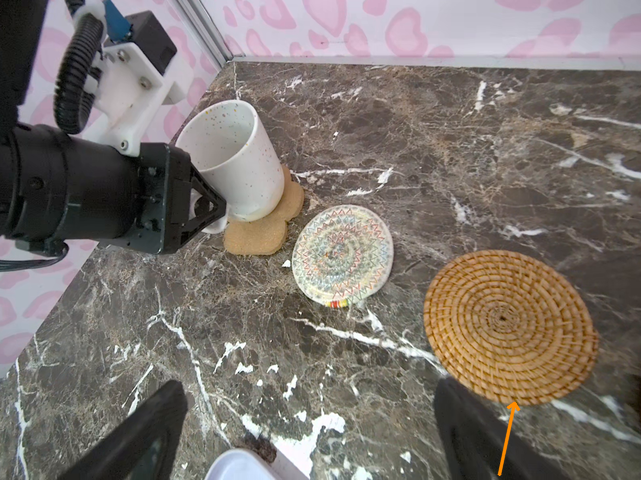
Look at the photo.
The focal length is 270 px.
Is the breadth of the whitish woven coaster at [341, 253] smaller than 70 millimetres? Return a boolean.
false

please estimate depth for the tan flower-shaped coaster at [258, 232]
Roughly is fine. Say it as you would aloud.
three hundred thirty millimetres

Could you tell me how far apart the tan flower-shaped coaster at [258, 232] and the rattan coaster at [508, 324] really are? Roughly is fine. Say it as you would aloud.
two hundred fifty-six millimetres

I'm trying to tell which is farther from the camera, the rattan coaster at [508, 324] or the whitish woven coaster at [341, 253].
the whitish woven coaster

